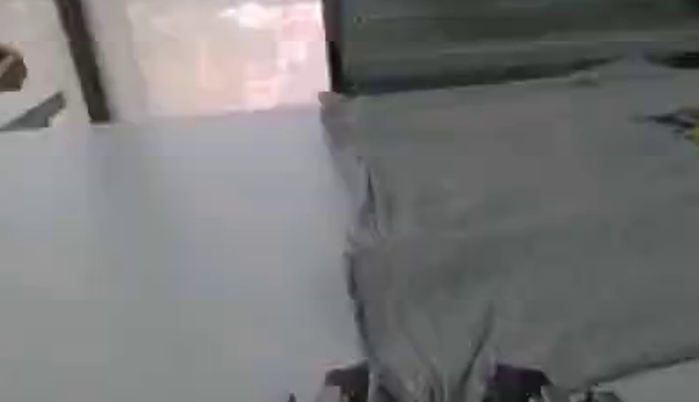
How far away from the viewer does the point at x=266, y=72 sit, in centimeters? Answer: About 176.1cm
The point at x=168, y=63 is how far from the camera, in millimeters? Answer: About 1756mm
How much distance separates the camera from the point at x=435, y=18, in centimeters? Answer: About 144.0cm
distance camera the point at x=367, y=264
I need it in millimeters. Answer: About 306mm
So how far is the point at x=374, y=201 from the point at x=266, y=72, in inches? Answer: About 56.8in
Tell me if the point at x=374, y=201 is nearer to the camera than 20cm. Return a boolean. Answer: False
